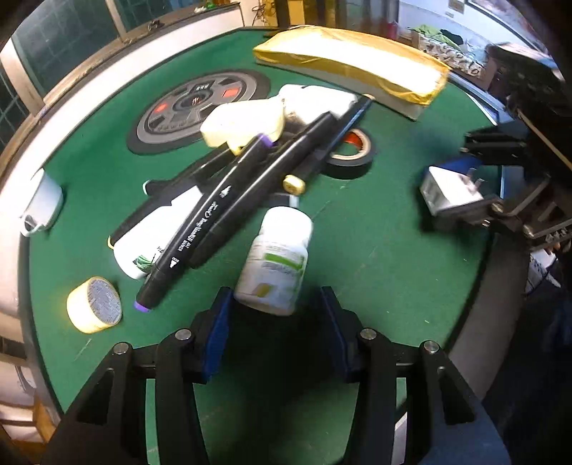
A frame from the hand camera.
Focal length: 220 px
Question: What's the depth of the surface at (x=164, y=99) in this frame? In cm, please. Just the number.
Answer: 29.1

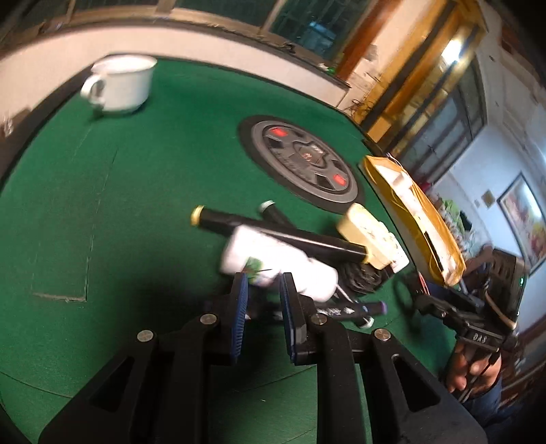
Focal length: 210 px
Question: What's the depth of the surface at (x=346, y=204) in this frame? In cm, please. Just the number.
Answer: 26.7

